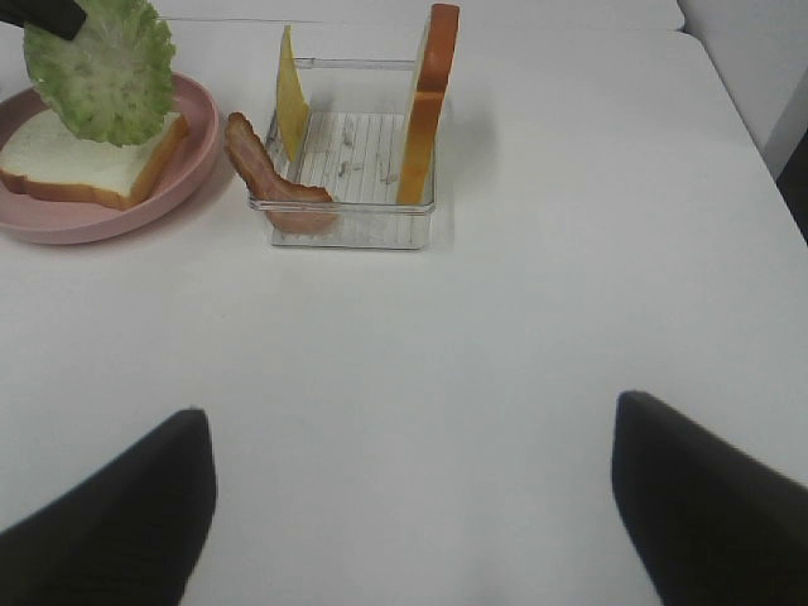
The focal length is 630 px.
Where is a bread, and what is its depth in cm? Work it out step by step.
Position in the image: (436, 53)
Opposite edges: (410, 101), (441, 107)
Apparent size = √((441 − 410)² + (107 − 101)²) = 32 px
True size ≈ 2.1 cm
Distance = focal length × true size / apparent size = 630 × 2.1 / 32 = 41.3 cm
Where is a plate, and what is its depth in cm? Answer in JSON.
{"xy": [32, 220], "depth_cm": 48.8}
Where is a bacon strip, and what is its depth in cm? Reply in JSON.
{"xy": [250, 160], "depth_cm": 43.8}
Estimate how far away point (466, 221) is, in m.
0.496
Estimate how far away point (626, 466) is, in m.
0.115
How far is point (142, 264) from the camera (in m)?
0.468
